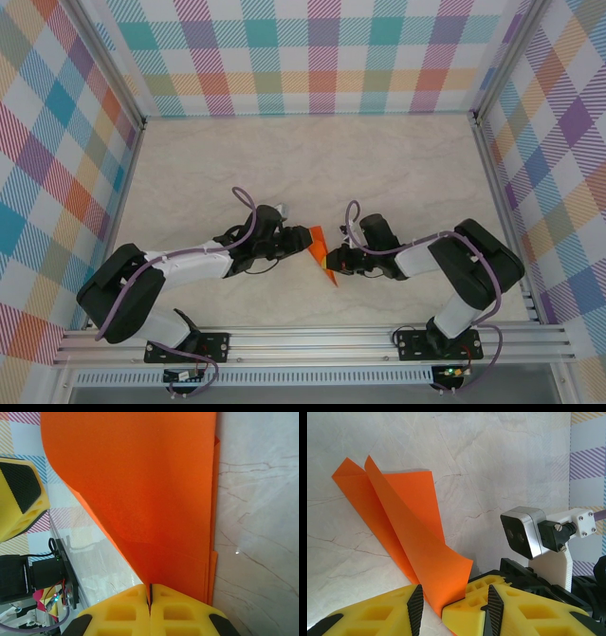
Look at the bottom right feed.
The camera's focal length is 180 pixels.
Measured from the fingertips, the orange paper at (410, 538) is five centimetres away.
